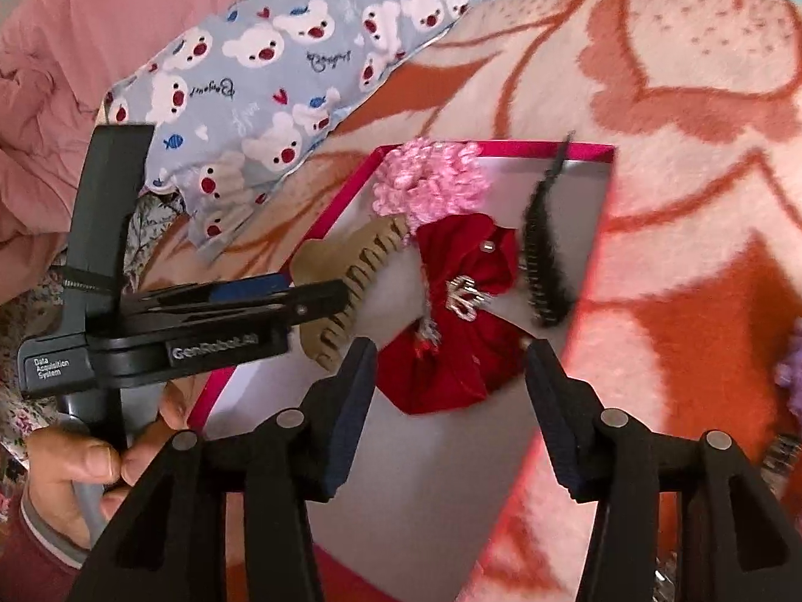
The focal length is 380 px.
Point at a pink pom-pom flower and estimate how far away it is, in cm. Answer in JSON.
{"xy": [427, 182], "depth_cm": 25.3}
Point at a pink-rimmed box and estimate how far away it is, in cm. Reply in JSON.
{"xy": [342, 212], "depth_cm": 30.7}
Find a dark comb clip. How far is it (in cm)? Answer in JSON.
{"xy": [540, 258], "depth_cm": 19.8}
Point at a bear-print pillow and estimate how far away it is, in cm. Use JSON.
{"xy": [282, 57], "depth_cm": 36.7}
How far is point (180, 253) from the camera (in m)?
0.42
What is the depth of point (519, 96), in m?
0.34
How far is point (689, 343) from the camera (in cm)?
15.8
